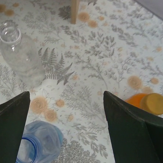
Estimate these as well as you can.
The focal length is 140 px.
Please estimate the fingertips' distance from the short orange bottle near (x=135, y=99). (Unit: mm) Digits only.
207
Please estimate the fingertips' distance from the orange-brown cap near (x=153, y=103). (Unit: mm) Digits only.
190
